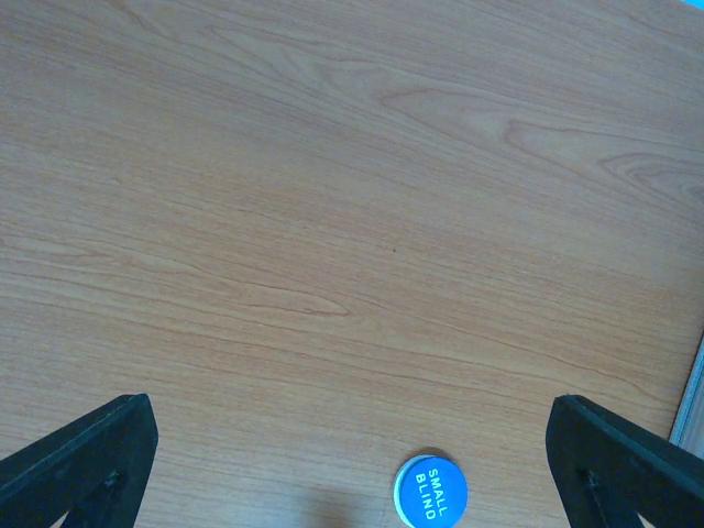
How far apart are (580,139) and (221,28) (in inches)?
11.94

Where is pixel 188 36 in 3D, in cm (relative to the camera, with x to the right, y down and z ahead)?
(-11.5, -16.6, 30.8)

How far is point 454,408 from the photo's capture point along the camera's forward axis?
301 mm

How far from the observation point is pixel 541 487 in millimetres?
303

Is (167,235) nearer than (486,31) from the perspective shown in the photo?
Yes

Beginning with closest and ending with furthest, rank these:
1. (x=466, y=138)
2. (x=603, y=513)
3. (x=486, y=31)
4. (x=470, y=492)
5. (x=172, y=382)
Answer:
(x=603, y=513), (x=172, y=382), (x=470, y=492), (x=466, y=138), (x=486, y=31)

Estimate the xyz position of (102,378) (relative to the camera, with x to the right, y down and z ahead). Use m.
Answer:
(-0.148, 0.068, 0.259)

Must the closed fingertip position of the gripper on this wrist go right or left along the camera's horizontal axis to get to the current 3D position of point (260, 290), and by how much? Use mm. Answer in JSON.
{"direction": "left", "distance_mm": 59}

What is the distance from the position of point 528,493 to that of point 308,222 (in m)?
0.25

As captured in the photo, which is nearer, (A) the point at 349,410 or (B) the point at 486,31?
(A) the point at 349,410

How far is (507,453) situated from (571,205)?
202 millimetres

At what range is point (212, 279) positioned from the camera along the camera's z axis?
28.2cm

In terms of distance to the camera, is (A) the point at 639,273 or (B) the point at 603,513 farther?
(A) the point at 639,273

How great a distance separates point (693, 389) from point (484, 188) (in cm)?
22.8

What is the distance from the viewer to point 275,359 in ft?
0.92

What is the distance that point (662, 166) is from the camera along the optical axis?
37.8 centimetres

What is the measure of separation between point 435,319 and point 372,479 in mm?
115

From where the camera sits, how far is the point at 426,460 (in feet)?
0.93

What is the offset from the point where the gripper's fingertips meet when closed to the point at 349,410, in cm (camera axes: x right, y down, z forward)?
(0.0, 6.2, 19.1)

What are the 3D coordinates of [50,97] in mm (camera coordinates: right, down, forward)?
(-196, -111, 280)

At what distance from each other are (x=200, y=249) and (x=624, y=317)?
0.33 metres

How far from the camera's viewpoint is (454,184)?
1.087 feet

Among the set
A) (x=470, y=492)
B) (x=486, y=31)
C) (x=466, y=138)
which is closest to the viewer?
(x=470, y=492)

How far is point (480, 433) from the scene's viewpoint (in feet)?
0.99

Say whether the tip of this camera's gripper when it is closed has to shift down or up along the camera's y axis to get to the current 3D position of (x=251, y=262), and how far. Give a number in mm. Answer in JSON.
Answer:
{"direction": "up", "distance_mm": 37}

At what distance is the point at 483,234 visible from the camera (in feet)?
1.08

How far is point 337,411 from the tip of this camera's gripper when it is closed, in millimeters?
199
